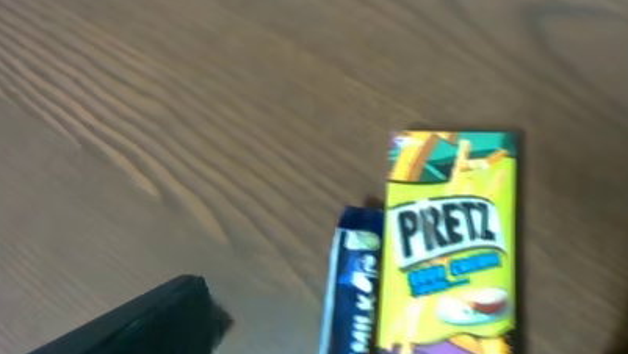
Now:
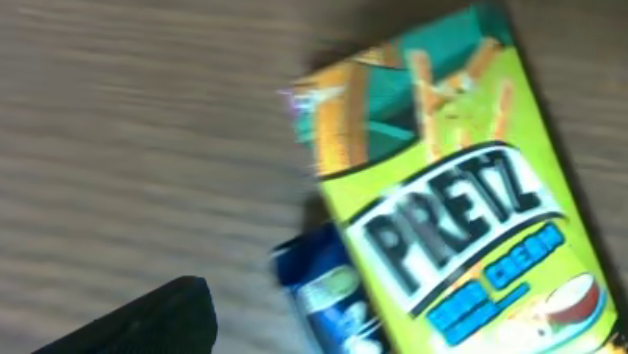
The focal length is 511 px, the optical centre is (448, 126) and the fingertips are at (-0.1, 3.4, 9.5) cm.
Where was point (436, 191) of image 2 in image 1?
[444, 210]
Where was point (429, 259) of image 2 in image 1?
[424, 243]
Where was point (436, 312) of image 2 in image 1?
[414, 274]
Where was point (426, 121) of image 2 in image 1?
[455, 174]
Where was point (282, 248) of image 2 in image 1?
[350, 208]
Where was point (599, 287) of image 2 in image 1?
[507, 302]
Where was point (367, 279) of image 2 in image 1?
[385, 242]
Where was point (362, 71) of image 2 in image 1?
[435, 138]
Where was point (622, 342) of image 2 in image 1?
[510, 344]
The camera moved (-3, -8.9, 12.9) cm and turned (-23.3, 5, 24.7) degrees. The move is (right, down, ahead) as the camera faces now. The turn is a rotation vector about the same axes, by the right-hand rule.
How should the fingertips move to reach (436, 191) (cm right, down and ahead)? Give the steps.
In image 1: (444, 210)
Lens distortion: small
With the camera's turn undone = (444, 210) rotated by (23.3, -5, -24.7) degrees = (391, 9)
Disparity in y = 9 - 191 = -182 px
Pixels from centre = 9 - 126 = -117 px
Depth = (focal length * move down - pixels from centre * move ahead) / disparity = (511 * (-8.9) - (-117) * 12.9) / (-182) = (-4547.9 - (-1509.3)) / (-182) = -3038.6 / (-182) = 16.7 cm
Right of the camera = (x - centre x) * depth / focal length = (436 - 448) * 16.7 / 511 = -0.4 cm
Down from the camera = (y - centre y) * depth / focal length = (191 - 126) * 16.7 / 511 = 2.1 cm
Offset = (right, down, depth) - fingertips = (-0.4, 2.1, 16.7) - (-0.1, 3.4, 9.5) = (-0.3, -1.3, 7.2) cm
Would the fingertips close on that exact spot? no
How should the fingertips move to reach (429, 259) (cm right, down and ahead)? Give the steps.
In image 1: (424, 243)
Lens distortion: small
With the camera's turn undone = (424, 243) rotated by (23.3, -5, -24.7) degrees = (387, 48)
Disparity in y = 48 - 259 = -211 px
Pixels from centre = 48 - 126 = -78 px
Depth = (focal length * move down - pixels from centre * move ahead) / disparity = (511 * (-8.9) - (-78) * 12.9) / (-211) = (-4547.9 - (-1006.2)) / (-211) = -3541.7 / (-211) = 16.8 cm
Right of the camera = (x - centre x) * depth / focal length = (429 - 448) * 16.8 / 511 = -0.6 cm
Down from the camera = (y - centre y) * depth / focal length = (259 - 126) * 16.8 / 511 = 4.4 cm
Offset = (right, down, depth) - fingertips = (-0.6, 4.4, 16.8) - (-0.1, 3.4, 9.5) = (-0.5, 1.0, 7.3) cm
Would the fingertips close on that exact spot? no
